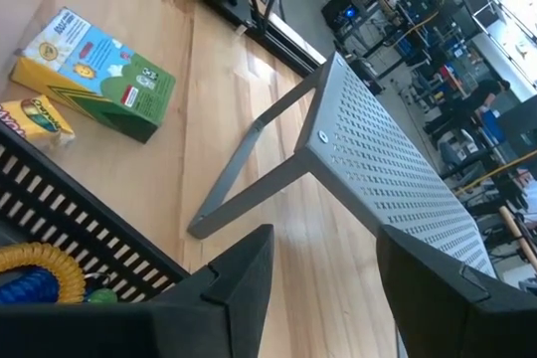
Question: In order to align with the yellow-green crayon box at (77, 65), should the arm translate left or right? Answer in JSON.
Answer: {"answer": "left"}

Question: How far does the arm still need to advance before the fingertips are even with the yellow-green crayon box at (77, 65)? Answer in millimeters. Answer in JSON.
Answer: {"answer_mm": 154}

